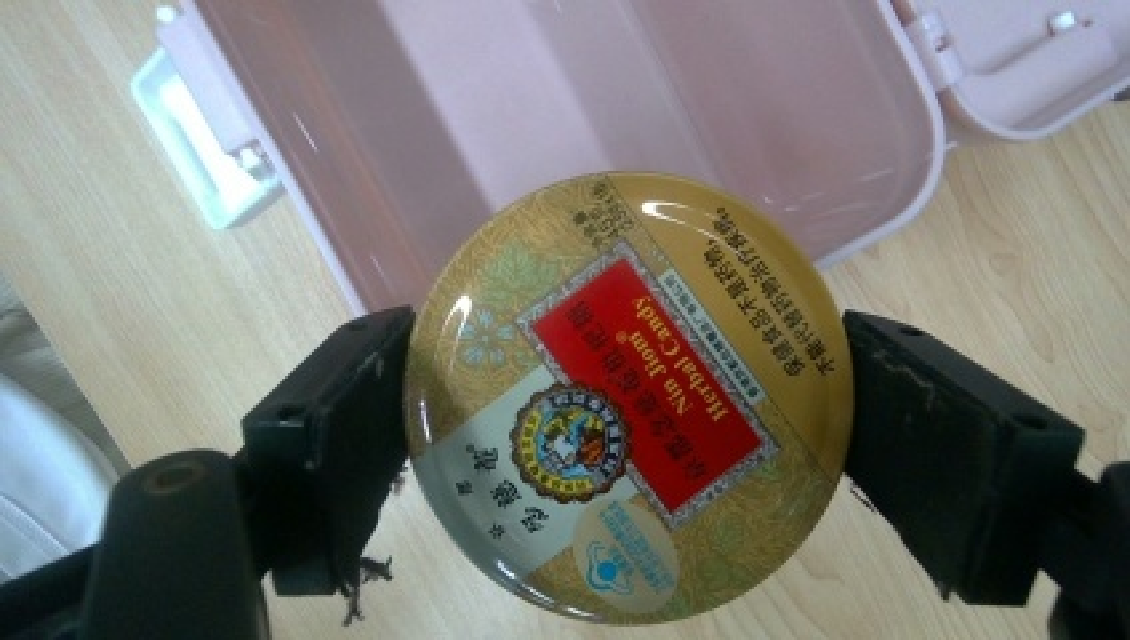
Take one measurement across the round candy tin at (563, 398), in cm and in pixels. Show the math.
Actual span ~ 6.6 cm
Opposite edges: (406, 398), (851, 398)
Span in pixels = 851 - 406 = 445 px
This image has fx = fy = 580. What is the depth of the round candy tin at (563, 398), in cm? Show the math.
Distance from the camera = focal length * actual span / span in pixels = 580 * 6.6 / 445 = 8.6 cm
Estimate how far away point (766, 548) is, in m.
0.085
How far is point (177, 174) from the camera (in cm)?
25.2
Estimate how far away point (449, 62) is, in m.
0.259
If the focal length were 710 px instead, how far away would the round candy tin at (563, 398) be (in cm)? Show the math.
Distance from the camera = focal length * actual span / span in pixels = 710 * 6.6 / 445 = 10.5 cm
